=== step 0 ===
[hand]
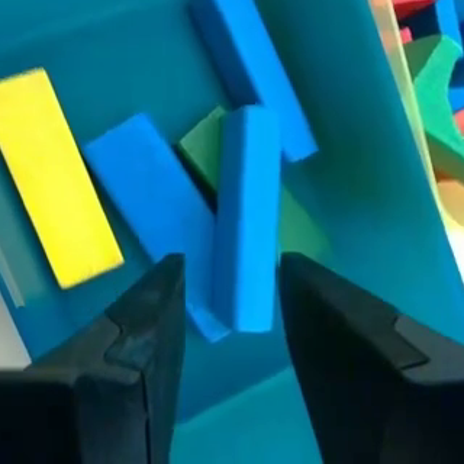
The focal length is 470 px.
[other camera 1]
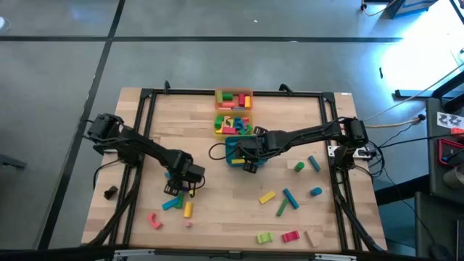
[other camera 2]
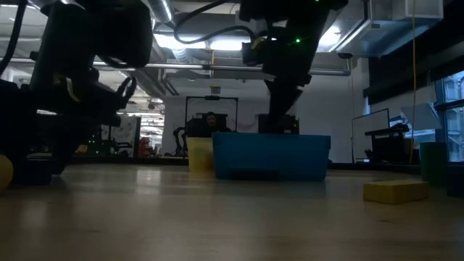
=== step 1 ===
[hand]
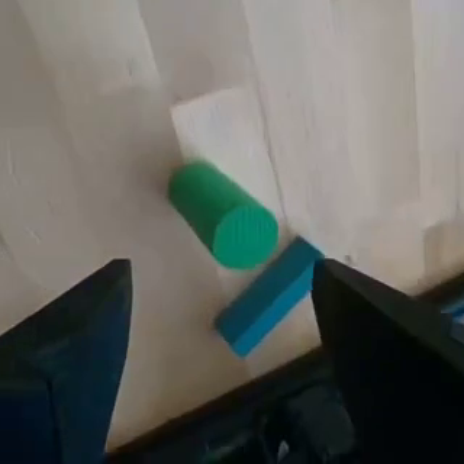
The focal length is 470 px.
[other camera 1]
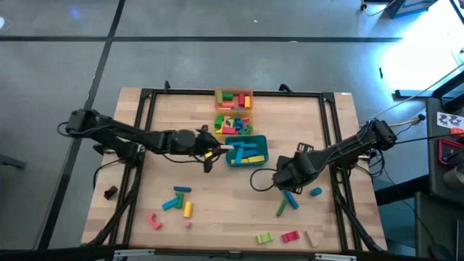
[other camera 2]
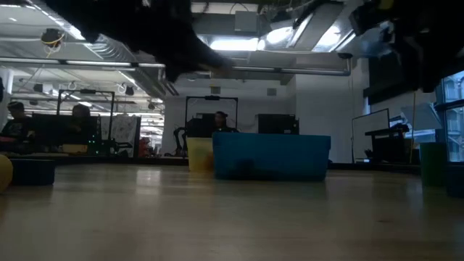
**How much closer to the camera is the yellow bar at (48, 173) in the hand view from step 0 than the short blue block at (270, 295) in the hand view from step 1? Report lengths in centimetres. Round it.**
10

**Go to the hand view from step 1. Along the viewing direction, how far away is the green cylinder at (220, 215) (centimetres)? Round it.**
19

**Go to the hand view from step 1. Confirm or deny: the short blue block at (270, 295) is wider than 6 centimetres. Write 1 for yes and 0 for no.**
0

